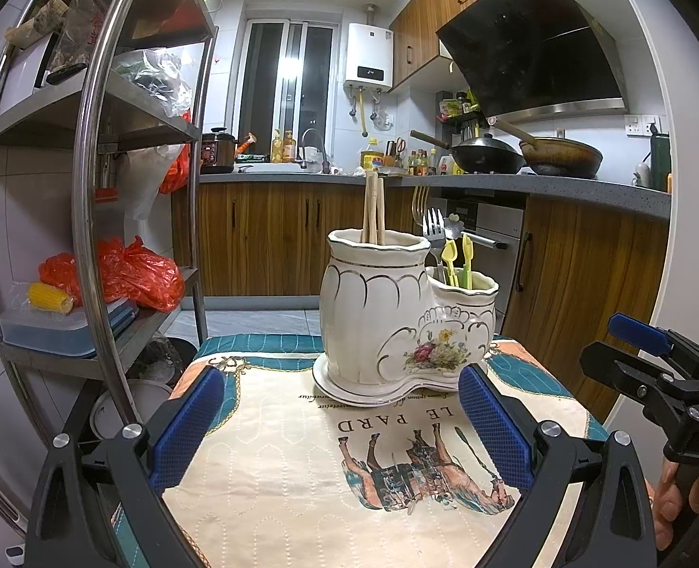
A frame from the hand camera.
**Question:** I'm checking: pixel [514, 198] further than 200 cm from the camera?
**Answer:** Nope.

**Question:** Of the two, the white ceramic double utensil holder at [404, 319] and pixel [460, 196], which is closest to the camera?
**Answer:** white ceramic double utensil holder at [404, 319]

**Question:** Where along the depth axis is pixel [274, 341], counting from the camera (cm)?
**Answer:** 33.0

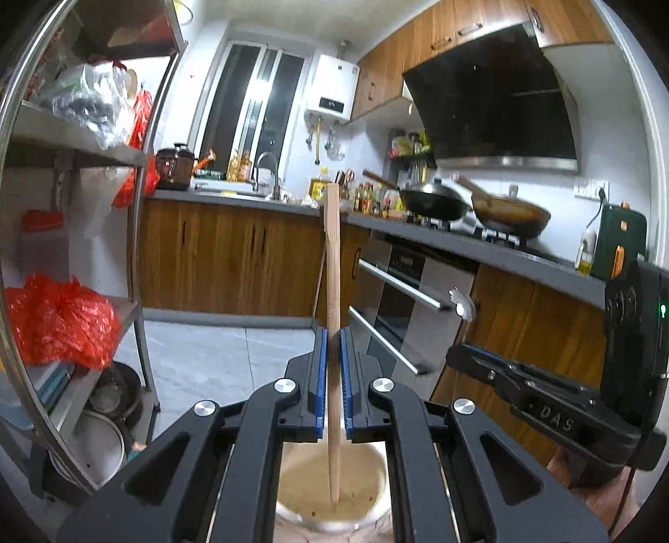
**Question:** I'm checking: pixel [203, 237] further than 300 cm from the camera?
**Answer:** Nope.

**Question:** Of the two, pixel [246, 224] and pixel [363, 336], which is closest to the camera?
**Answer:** pixel [363, 336]

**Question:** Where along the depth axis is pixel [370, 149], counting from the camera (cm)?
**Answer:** 179.0

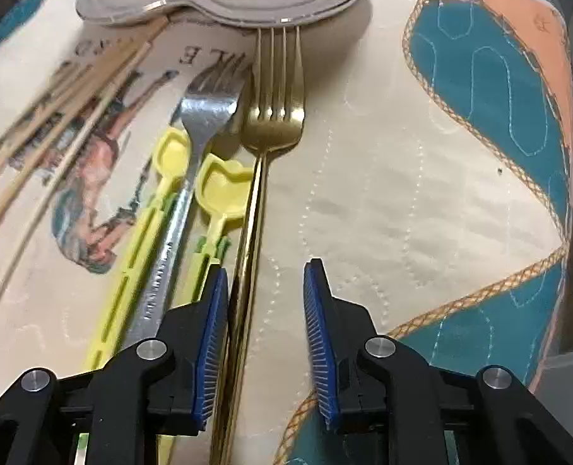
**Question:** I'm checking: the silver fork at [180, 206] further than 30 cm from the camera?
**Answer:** Nope.

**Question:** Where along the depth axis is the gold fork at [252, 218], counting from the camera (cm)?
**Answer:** 14.0

